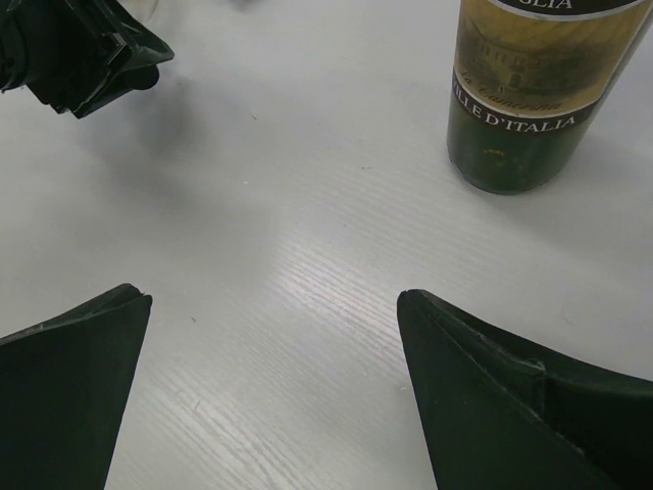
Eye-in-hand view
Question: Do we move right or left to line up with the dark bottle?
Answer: Right

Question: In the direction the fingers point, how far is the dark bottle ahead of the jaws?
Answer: 3.3 inches

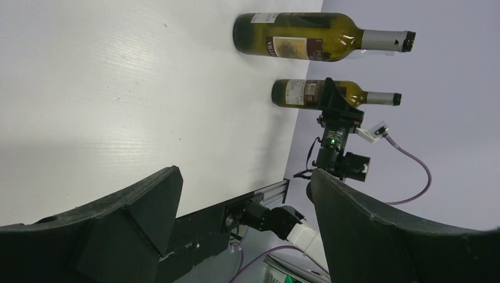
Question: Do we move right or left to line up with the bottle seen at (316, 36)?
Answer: Right

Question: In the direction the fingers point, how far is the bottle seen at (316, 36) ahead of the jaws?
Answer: 11.8 inches

